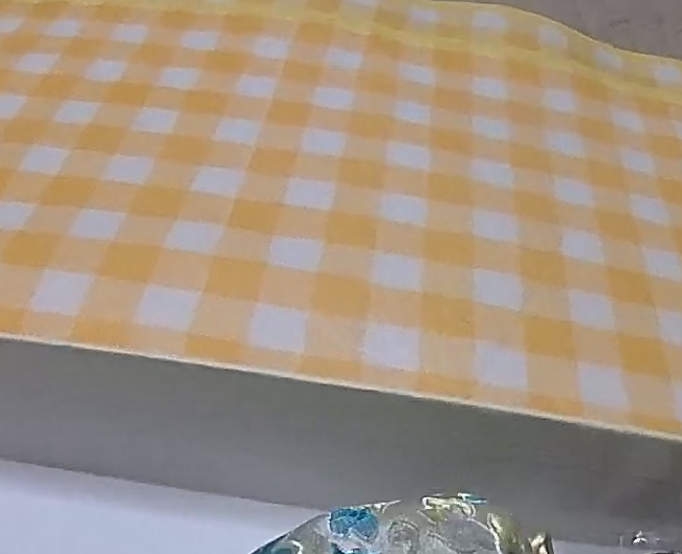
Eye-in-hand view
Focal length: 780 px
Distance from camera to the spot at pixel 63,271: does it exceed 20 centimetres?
yes
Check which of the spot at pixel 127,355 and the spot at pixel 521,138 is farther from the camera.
the spot at pixel 521,138
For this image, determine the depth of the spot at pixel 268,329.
26.5 centimetres
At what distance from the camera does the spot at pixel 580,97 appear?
41.6 centimetres
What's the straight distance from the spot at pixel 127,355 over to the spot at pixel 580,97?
31.8 centimetres
